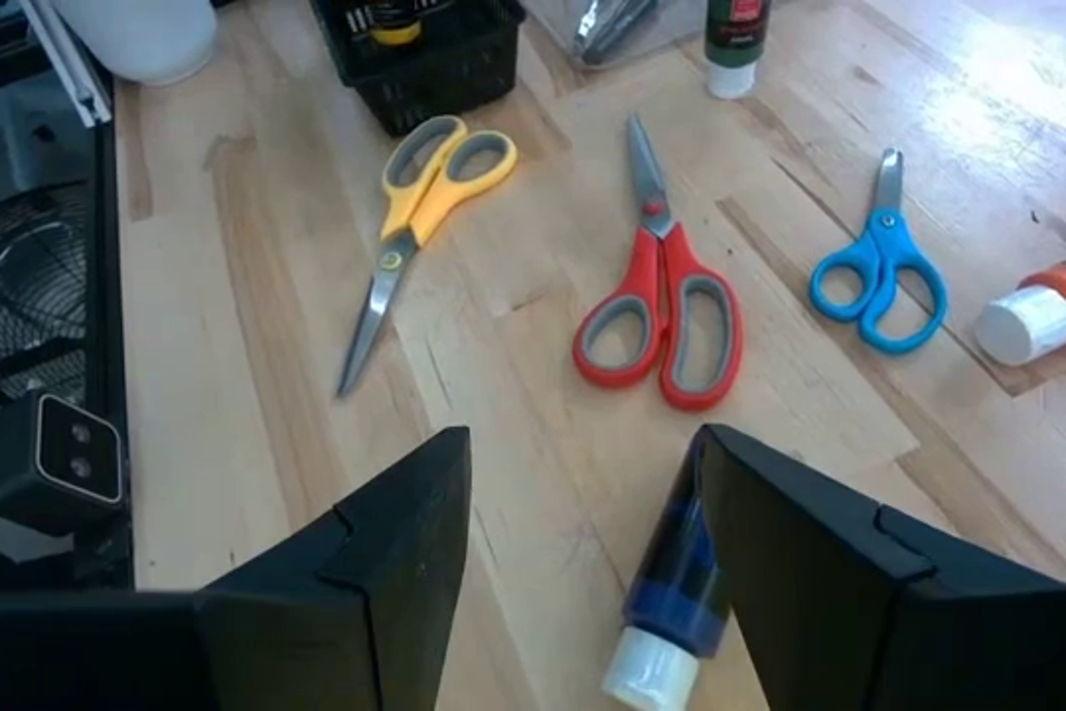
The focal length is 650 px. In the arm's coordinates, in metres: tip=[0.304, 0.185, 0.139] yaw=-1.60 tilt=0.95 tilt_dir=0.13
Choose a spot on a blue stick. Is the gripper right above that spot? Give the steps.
Blue stick: pixel (676, 591)
Going straight down, the gripper lands at: (651, 606)
Offset right in the image ≈ 0.008 m
Offset up in the image ≈ 0.004 m
Image right, in the arm's axes = (cos(yaw), sin(yaw)) = (cos(-1.60), sin(-1.60)) = (-0.029, -1.000)
Image up, in the arm's axes = (-sin(yaw), cos(yaw)) = (1.000, -0.029)
Move = offset right * image right + offset up * image up = 0.008 * (-0.029, -1.000) + 0.004 * (1.000, -0.029) = (0.004, -0.008) m
Goal = tip + move = (0.304, 0.185) + (0.004, -0.008) = (0.308, 0.177) m
Length of the move = sqrt(0.004^2 + (-0.008)^2) = 0.009 m
Lined up (within 0.02 m)? 0.009 < 0.02, so yes
